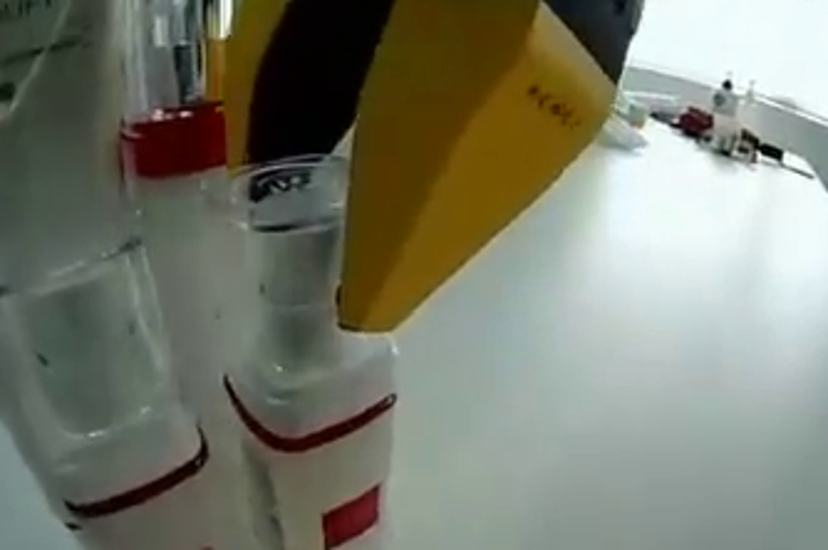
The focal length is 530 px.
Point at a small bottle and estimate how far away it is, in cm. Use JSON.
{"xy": [313, 395], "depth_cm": 8.3}
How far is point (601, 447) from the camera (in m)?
0.200
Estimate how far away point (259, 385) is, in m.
0.084
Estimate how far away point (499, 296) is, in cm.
30.0
